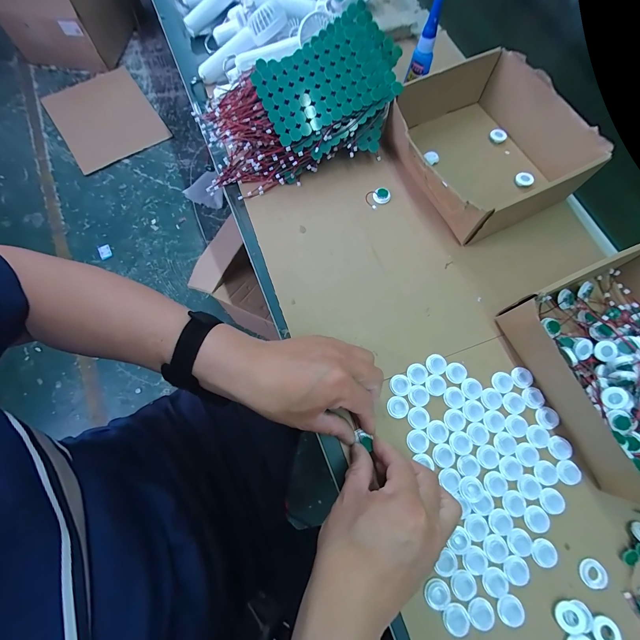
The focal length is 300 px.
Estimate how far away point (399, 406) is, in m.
0.322
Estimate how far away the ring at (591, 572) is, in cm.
28.1
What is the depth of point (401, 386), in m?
0.329
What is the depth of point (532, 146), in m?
0.359
